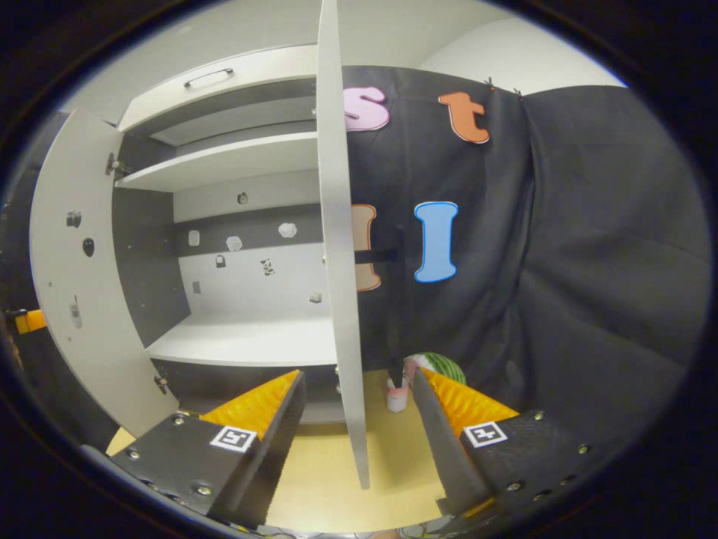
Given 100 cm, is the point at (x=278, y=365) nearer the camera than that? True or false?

True

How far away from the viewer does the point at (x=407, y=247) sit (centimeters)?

About 78.6 cm

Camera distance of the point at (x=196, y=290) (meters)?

About 0.604 m

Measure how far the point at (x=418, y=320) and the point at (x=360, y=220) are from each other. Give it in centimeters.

About 48.1 cm

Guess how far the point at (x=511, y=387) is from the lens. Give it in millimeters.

About 925 mm

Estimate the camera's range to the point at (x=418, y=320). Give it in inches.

About 34.9 in

